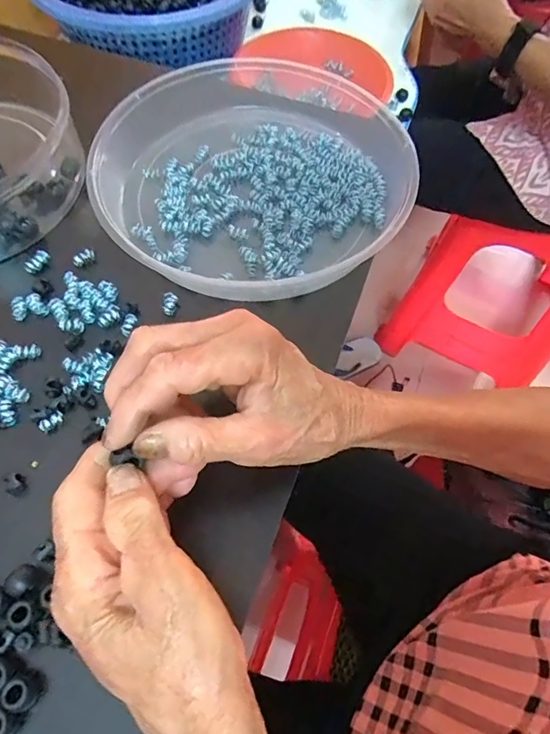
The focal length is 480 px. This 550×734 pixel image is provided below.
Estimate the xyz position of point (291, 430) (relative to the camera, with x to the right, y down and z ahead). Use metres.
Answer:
(0.008, 0.030, 0.222)

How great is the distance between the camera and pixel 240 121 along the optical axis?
1.372ft

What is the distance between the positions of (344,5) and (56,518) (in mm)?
806

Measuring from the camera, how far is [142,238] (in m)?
0.349

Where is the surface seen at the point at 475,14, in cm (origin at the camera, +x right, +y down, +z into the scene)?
(24.5, -43.1, 58.6)

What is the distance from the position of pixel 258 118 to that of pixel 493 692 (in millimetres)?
453

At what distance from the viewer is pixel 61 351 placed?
0.313m

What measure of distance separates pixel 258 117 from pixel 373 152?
11.0cm

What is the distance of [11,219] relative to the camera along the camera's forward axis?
34.4 centimetres

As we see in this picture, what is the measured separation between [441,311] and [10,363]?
88.6 centimetres

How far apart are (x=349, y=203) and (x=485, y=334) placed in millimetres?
751

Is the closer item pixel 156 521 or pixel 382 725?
pixel 156 521

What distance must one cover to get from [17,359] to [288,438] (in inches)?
7.56

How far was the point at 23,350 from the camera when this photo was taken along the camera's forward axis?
306 mm

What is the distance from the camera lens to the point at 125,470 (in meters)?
0.211

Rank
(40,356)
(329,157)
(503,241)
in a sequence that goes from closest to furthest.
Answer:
(40,356), (329,157), (503,241)

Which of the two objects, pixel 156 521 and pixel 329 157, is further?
pixel 329 157

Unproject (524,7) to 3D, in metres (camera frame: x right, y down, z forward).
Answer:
(0.391, -0.562, 0.748)

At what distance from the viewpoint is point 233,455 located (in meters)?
0.215

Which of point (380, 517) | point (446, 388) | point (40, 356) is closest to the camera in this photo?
point (40, 356)

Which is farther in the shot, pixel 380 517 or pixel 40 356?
pixel 380 517

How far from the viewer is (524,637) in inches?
10.40

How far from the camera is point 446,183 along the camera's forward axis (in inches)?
27.80
